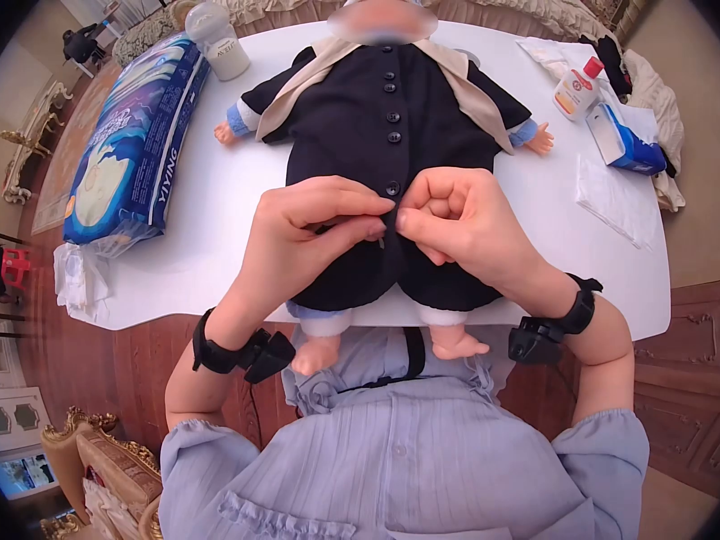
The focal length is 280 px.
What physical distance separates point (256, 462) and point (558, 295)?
29.8cm

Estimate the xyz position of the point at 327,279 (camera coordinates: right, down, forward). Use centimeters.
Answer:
(-2.7, 0.8, 23.0)

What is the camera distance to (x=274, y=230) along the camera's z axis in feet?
0.534

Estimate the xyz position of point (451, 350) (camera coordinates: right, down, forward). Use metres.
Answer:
(0.089, 0.079, 0.252)

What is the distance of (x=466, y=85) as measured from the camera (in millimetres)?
242

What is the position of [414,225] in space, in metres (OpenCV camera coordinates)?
(0.035, -0.029, 0.173)

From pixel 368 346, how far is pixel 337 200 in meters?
0.270

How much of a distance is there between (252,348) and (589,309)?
30.4 centimetres

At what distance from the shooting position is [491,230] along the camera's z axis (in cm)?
15.5

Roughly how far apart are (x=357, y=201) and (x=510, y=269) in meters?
0.109

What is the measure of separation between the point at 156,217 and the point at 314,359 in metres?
0.276

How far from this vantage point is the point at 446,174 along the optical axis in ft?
0.563

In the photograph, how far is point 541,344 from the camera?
0.192 meters

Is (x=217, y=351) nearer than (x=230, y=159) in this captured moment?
Yes

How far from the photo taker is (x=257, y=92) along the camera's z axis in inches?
11.23

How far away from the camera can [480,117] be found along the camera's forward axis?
257mm

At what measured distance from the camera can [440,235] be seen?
0.532ft

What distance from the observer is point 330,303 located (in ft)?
0.780

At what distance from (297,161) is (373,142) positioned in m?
0.092
